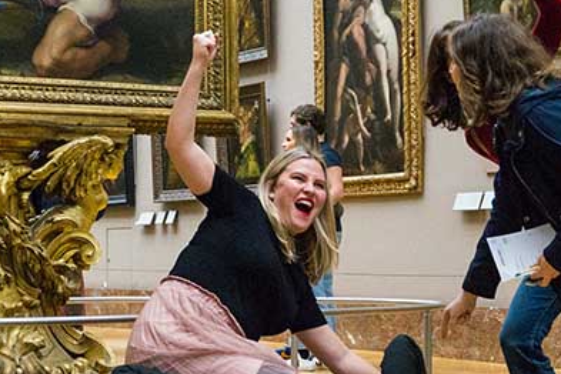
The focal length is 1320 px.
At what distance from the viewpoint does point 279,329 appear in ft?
14.5

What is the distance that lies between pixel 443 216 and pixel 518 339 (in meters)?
6.02

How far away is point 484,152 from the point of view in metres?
4.56

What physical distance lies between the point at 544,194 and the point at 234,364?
1.06 metres

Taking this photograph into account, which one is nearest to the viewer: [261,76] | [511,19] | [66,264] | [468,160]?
[511,19]

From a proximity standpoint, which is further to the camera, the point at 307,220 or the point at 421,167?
the point at 421,167

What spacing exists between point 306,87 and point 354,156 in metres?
1.16

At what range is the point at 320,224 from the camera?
4.48 meters

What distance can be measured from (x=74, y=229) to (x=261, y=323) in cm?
152

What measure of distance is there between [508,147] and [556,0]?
976 mm

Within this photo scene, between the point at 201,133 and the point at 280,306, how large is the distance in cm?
183

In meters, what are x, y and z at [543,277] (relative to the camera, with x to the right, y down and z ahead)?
(0.75, 0.26, 3.85)

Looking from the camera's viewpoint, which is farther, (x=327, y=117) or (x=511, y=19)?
(x=327, y=117)

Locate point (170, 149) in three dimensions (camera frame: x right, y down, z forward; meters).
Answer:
(-0.35, -0.12, 4.18)

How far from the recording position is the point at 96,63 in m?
5.76

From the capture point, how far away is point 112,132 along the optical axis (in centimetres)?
575

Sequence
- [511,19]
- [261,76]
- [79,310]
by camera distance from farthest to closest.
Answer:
[261,76], [79,310], [511,19]

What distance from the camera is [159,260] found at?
48.3 feet

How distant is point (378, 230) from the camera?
1130 cm

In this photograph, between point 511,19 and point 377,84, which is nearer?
point 511,19

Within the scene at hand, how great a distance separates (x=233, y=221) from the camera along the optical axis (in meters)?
4.31

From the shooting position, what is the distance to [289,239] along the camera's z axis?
4.38 m

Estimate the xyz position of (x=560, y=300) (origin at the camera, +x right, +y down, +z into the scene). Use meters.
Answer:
(0.90, 0.37, 4.37)
